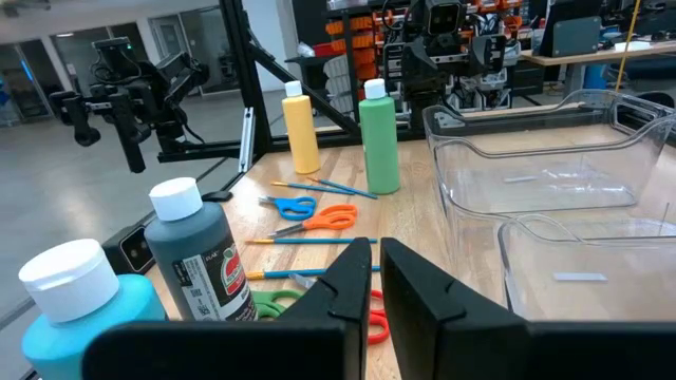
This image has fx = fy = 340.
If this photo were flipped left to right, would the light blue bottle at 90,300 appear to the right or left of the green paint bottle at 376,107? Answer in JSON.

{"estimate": "right"}

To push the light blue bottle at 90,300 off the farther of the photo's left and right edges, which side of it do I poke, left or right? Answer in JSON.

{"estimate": "left"}

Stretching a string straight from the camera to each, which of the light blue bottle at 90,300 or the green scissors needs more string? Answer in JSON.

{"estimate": "the green scissors"}

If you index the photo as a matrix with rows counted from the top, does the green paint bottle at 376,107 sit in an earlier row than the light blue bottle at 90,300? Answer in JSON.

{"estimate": "yes"}

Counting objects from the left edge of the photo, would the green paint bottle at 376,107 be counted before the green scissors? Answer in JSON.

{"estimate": "no"}

